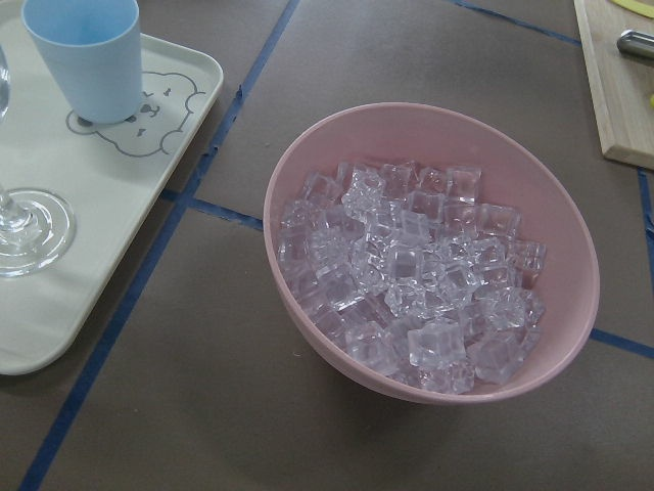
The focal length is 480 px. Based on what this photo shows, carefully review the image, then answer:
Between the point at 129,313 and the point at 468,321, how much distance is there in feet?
0.72

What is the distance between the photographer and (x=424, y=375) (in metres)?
0.27

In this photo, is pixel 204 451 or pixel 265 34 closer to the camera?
pixel 204 451

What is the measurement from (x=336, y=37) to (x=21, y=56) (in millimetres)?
297

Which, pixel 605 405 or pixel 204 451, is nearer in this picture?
pixel 204 451

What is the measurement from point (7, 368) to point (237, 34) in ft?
1.20

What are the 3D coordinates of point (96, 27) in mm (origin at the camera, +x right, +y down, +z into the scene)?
(-179, -171, 366)

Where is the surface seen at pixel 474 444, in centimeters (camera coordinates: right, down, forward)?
(9.6, 12.9, 31.1)

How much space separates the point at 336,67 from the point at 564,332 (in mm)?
335

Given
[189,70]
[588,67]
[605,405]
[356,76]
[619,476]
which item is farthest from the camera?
[588,67]

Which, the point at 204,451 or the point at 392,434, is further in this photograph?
the point at 392,434

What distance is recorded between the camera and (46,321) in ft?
0.99

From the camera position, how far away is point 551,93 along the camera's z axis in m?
0.52

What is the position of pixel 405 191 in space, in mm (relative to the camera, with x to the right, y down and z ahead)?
(55, -40, 334)

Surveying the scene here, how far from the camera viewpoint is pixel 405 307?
0.29 metres

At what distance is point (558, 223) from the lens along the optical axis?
31.4cm

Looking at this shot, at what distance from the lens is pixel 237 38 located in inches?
18.80

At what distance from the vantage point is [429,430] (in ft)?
1.02

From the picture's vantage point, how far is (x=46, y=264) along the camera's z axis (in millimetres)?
322

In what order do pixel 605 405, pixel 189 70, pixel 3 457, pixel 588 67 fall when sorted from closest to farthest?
pixel 3 457 → pixel 605 405 → pixel 189 70 → pixel 588 67

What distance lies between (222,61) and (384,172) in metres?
0.23

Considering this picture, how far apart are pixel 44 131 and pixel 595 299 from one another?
41.1 cm

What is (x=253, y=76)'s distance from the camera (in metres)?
0.45
